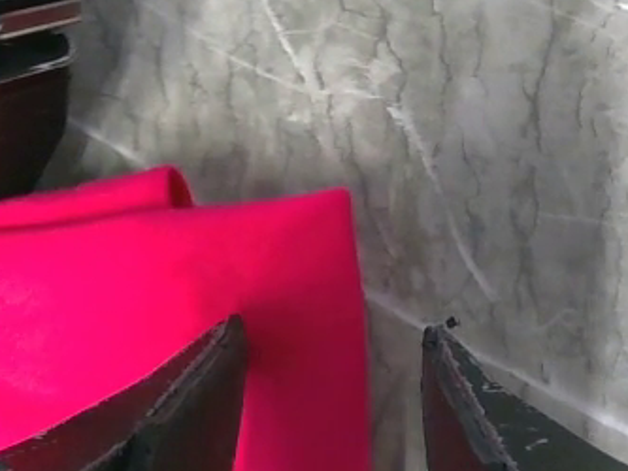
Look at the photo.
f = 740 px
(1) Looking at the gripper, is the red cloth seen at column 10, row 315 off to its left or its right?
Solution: left
